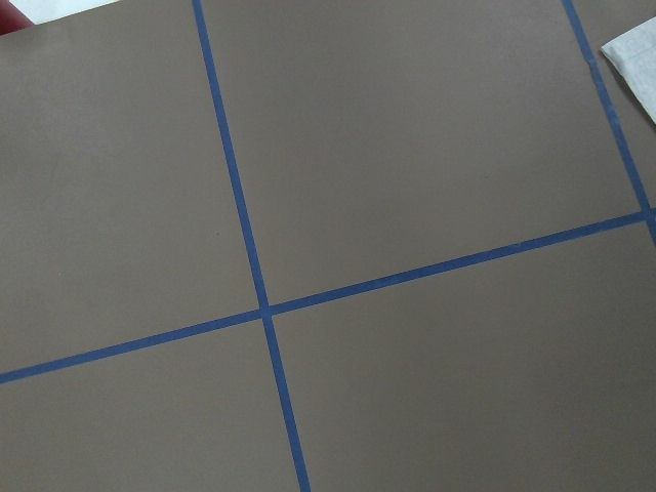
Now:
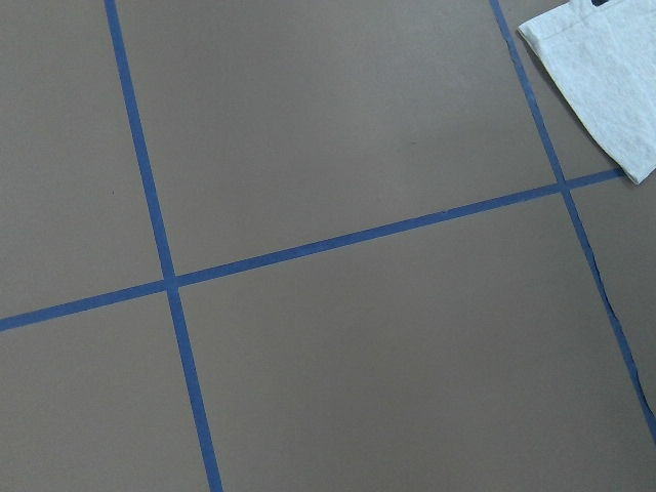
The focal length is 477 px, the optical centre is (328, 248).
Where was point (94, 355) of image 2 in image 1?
[203, 374]
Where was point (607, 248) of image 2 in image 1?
out of view
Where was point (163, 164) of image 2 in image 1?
[257, 201]
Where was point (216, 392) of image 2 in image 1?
[306, 411]
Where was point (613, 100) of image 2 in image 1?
out of view
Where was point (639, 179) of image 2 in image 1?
out of view
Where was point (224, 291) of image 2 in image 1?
[313, 320]
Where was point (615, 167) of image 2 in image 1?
out of view
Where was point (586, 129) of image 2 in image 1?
out of view
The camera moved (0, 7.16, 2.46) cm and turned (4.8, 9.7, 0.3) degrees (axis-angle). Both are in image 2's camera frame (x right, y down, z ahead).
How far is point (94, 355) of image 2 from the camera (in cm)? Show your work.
Same point in image 1: (203, 374)
Lens distortion: small
Corrected for the turn = (203, 374) rotated by (-4.8, -9.7, -0.3) degrees = (108, 428)
Disparity in y = 428 - 355 = 73 px
Pixels from centre = 428 - 248 = 180 px
Depth = (focal length · move down - pixels from centre · move ahead) / disparity = (477 · 7.16 - 180 · 2.46) / 73 = (3415.32 - 442.8) / 73 = 2972.52 / 73 = 40.7 cm
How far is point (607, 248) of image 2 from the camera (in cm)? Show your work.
Same point in image 1: out of view, so can't triangulate
Estimated depth ≈ 48.9 cm
